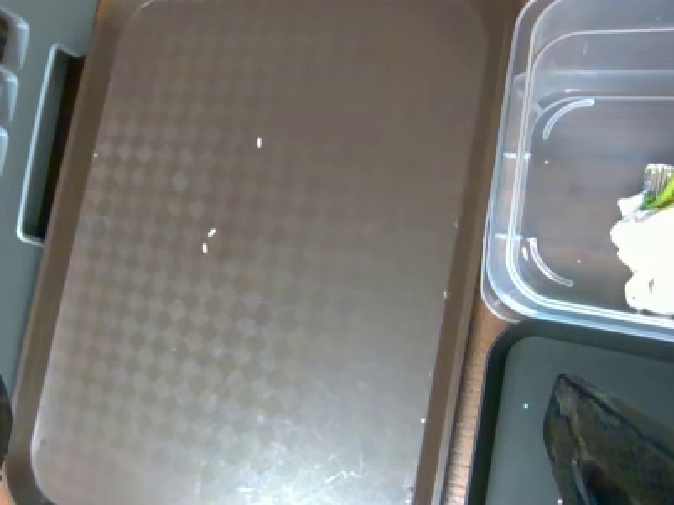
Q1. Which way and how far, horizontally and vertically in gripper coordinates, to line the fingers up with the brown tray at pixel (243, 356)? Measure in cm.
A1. 1.8 cm to the left and 14.9 cm down

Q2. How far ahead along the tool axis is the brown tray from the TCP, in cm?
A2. 20.5 cm

